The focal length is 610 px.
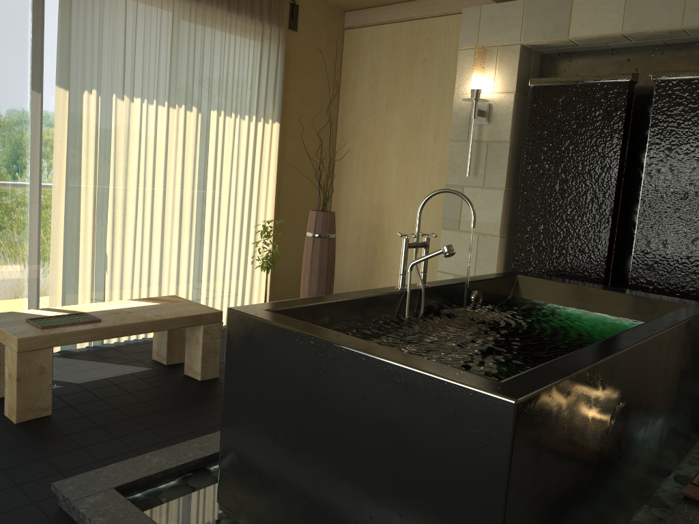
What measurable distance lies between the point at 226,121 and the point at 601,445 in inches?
136

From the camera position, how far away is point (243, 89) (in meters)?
4.51

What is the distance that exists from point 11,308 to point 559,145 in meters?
3.51

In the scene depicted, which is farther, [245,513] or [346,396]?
[245,513]

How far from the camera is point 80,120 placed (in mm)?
3655

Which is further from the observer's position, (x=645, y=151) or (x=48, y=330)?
(x=645, y=151)

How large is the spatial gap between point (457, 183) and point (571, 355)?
253 centimetres

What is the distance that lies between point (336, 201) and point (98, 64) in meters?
2.33

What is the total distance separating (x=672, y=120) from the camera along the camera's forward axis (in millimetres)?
3301

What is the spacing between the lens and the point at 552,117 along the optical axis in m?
3.74

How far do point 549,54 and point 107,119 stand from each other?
2898 mm

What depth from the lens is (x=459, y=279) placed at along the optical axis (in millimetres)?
3112

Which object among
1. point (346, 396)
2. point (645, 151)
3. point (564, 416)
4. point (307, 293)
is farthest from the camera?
point (307, 293)

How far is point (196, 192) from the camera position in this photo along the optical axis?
433 cm

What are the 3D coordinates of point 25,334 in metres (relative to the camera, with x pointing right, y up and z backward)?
(-1.47, -0.37, -2.75)

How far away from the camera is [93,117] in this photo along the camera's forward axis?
12.2 feet

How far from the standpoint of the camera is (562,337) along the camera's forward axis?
2508 millimetres

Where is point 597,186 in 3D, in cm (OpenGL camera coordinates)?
(147, 39, -358)

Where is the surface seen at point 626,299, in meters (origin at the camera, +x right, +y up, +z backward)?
(1.40, -0.24, -3.05)

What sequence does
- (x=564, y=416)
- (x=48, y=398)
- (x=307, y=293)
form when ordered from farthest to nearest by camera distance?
(x=307, y=293), (x=48, y=398), (x=564, y=416)

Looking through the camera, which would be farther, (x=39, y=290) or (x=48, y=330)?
(x=39, y=290)

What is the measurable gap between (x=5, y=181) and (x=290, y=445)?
8.95 ft

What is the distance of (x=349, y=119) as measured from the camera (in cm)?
526
